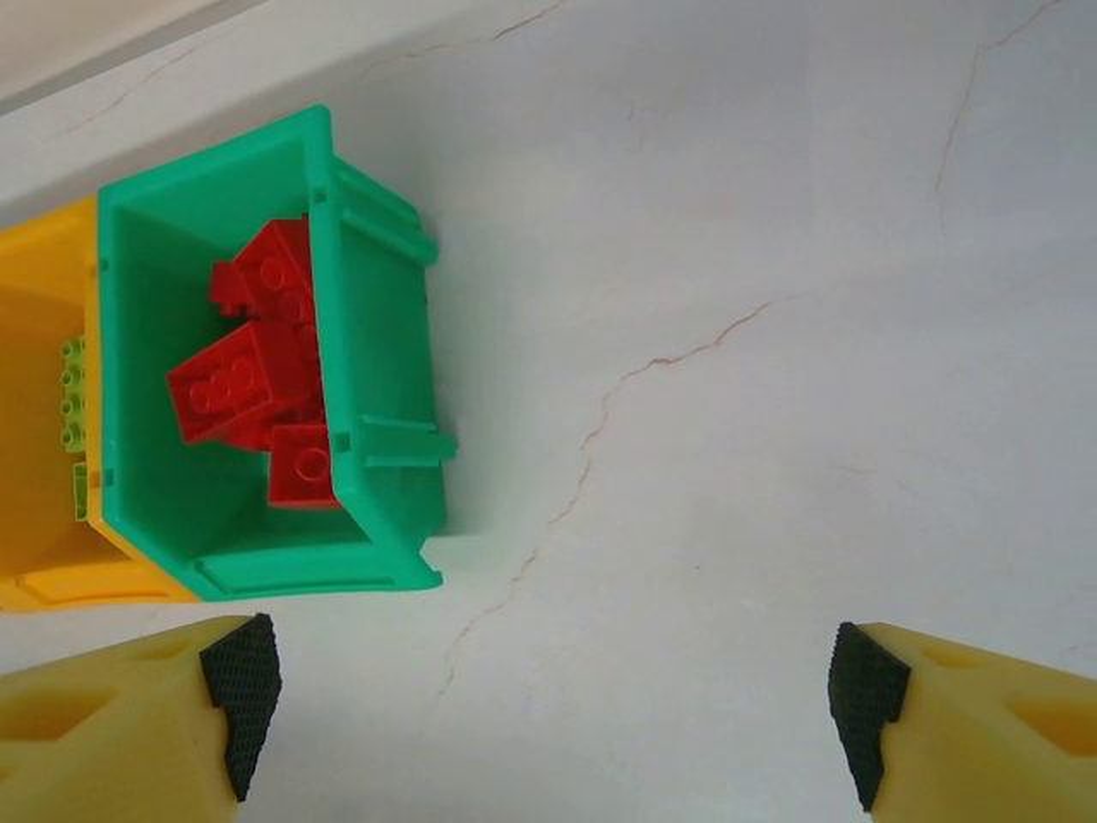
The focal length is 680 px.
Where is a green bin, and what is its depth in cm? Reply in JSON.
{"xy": [386, 395], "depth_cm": 25.4}
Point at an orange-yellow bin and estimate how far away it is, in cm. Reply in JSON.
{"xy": [35, 343], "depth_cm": 35.6}
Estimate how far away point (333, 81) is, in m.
0.34
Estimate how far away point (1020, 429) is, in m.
0.22
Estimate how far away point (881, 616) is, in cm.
22.9
